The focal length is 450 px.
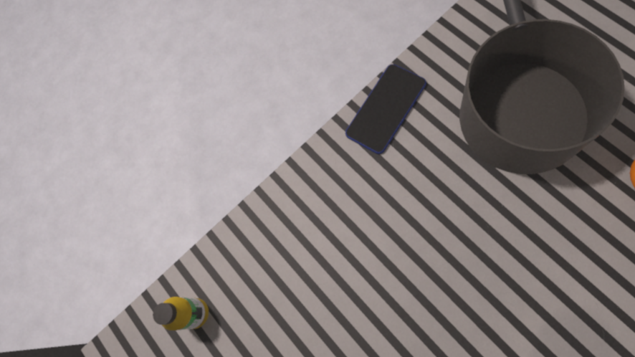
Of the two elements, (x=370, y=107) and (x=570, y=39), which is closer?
(x=570, y=39)

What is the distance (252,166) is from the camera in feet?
4.931

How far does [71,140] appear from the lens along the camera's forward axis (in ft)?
5.478

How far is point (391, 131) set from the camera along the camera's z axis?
0.747 metres

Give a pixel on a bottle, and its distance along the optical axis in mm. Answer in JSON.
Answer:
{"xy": [181, 313], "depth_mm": 650}

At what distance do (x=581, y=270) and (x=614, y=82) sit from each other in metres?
0.267

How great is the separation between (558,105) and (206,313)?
25.67 inches

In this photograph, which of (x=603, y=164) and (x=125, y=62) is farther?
(x=125, y=62)

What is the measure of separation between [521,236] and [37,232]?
1587 millimetres

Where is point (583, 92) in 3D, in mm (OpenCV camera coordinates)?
(415, -134, 701)

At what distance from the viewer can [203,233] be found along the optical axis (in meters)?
1.469

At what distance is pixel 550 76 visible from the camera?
727 millimetres

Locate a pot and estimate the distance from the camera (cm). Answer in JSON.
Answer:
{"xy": [538, 93], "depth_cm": 72.3}

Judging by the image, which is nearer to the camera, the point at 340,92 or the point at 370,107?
the point at 370,107

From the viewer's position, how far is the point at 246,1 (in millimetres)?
1699

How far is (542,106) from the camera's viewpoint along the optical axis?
2.349 ft

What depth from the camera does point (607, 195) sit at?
2.182 ft

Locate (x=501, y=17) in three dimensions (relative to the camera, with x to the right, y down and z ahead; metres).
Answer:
(0.318, -0.279, 0.776)

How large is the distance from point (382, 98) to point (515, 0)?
24.4 cm

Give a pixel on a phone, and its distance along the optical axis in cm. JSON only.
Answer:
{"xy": [385, 108], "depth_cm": 76.0}
